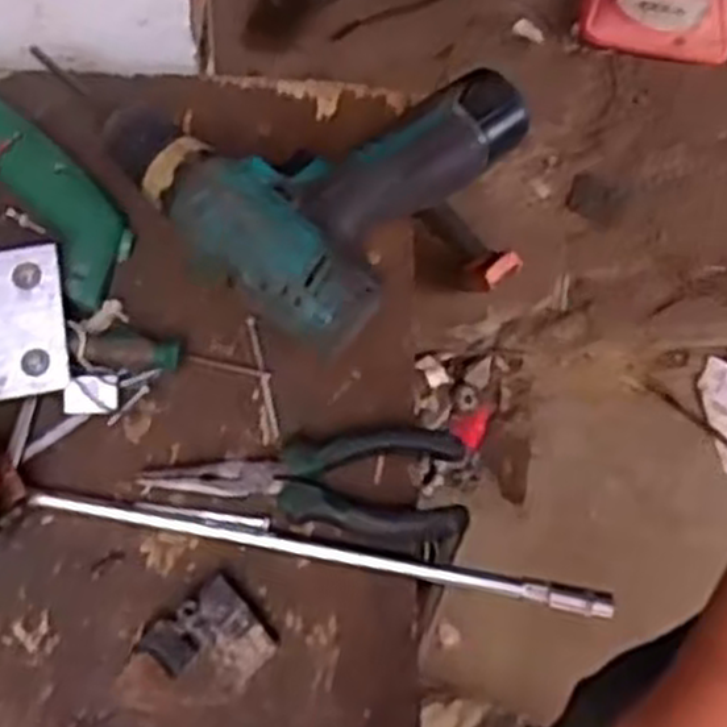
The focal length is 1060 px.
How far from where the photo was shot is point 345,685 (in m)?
0.506

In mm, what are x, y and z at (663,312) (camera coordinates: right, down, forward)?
(416, -76, 1498)

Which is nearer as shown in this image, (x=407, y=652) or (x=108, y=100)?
(x=407, y=652)

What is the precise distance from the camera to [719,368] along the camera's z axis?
1.504 m

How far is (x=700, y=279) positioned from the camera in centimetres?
150.9

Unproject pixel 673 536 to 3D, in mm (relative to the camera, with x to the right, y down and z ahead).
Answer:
(406, 218, 1464)

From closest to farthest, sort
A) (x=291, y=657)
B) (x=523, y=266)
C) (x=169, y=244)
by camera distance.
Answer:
(x=291, y=657), (x=169, y=244), (x=523, y=266)

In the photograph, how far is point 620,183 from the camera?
60.96 inches

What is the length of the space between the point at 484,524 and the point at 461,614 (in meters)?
0.122

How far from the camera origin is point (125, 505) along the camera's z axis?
53.0 centimetres

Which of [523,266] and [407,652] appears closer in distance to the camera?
[407,652]

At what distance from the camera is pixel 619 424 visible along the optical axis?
148.0 centimetres

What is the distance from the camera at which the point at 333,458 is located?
0.540 meters

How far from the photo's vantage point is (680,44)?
1631mm

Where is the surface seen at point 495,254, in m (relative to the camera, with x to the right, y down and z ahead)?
(0.175, -0.148, 1.405)

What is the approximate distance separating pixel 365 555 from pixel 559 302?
1004 millimetres

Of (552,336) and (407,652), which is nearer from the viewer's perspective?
(407,652)

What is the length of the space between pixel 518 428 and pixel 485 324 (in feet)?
0.474

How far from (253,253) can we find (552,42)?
4.210 feet

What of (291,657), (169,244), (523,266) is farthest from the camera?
(523,266)

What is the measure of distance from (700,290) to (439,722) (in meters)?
0.677

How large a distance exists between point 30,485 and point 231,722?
14.7 centimetres

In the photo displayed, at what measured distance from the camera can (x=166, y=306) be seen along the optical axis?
57.6 cm
